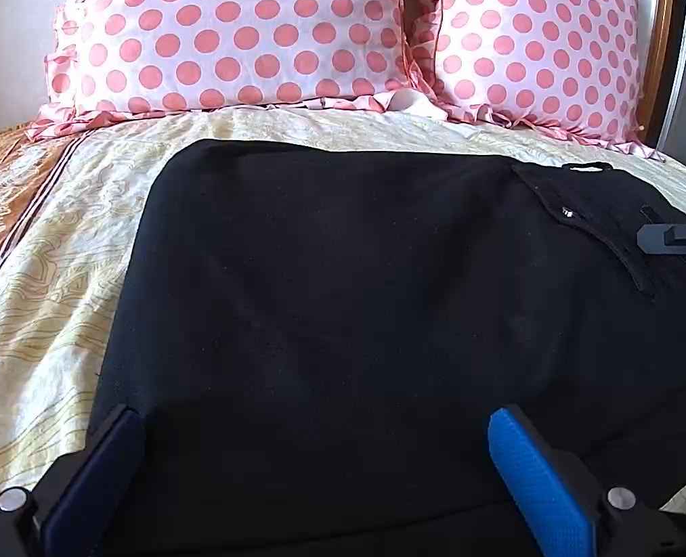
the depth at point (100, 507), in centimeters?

Depth: 7.2 cm.

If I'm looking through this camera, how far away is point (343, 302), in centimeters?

Its depth is about 14.8 cm.

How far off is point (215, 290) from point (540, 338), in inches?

Somewhere around 4.8 in.

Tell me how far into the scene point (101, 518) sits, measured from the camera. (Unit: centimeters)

About 7.1 cm from the camera.

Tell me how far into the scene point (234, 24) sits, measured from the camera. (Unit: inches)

The depth is 15.8 in.

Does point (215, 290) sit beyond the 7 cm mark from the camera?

yes

